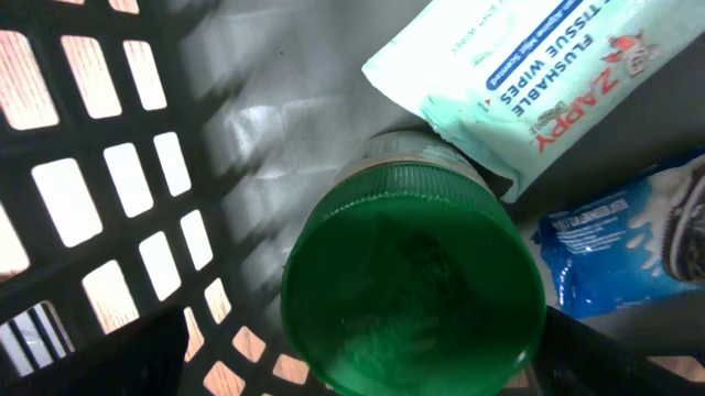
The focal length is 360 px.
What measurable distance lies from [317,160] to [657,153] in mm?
143

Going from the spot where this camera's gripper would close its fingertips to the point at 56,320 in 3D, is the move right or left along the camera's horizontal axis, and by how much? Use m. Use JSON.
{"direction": "left", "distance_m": 0.083}

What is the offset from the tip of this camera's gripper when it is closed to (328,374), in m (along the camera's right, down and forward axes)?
(-0.006, 0.014, 0.001)

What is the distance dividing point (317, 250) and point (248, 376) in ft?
0.372

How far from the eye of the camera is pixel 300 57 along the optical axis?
152 mm

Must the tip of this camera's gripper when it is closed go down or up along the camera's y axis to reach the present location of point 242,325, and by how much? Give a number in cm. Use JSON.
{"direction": "down", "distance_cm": 3.0}

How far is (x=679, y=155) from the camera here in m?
0.141

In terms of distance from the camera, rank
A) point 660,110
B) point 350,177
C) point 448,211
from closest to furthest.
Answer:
1. point 448,211
2. point 350,177
3. point 660,110

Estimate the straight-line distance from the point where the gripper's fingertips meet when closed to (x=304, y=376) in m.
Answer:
0.101

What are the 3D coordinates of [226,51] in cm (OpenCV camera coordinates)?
(-5.6, -6.4, 15.4)

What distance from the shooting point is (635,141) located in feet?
0.476

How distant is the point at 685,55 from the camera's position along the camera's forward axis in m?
0.133

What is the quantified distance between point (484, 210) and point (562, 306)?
0.374 ft

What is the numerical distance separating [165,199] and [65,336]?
0.057 metres

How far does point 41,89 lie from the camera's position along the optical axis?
3.93 inches

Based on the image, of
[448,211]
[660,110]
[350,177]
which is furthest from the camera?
[660,110]

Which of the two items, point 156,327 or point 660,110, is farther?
point 660,110

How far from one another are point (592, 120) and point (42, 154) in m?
0.175

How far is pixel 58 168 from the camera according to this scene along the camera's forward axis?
10.3cm

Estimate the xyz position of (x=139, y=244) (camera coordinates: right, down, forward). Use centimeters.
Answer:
(-7.8, 1.7, 12.9)

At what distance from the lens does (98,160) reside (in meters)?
0.115

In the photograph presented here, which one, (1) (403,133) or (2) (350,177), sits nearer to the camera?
(2) (350,177)

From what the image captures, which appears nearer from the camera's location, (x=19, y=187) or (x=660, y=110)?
(x=19, y=187)

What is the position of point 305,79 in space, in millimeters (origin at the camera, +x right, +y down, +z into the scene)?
(-22, -52, 155)

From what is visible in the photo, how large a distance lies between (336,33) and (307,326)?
115mm

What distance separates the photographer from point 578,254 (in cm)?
14.1

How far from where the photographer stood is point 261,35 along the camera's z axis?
0.493 feet
